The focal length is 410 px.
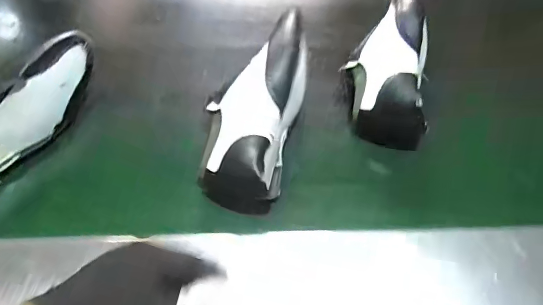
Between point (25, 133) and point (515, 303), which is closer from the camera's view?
point (515, 303)

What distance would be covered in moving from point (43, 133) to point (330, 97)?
429mm

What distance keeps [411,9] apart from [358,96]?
0.527 feet

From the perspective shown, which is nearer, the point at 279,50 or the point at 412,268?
the point at 412,268

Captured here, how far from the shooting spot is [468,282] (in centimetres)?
44.7

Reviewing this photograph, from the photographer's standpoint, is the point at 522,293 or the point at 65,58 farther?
the point at 65,58

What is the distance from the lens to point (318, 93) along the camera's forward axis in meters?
0.684

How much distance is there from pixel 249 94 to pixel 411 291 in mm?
290

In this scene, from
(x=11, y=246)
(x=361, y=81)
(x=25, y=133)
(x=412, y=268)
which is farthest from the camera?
(x=361, y=81)

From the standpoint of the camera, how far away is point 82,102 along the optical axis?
1.843ft

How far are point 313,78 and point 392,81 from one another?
184 mm

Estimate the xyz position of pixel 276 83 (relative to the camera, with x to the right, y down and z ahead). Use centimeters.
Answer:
(0.6, -8.6, 51.3)

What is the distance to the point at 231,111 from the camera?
1.659ft

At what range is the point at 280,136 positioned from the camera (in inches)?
20.52

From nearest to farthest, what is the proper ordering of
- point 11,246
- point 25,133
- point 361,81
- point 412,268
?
point 11,246
point 412,268
point 25,133
point 361,81

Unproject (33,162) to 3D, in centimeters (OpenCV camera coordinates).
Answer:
(-30.8, 1.3, 52.4)

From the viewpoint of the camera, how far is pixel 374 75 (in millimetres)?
575

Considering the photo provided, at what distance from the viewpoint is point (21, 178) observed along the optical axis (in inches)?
20.29

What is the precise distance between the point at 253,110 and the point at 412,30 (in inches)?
10.47

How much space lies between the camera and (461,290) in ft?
1.461

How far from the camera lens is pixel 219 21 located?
27.74 inches

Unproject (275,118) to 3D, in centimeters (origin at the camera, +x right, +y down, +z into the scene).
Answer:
(0.5, -4.1, 50.3)
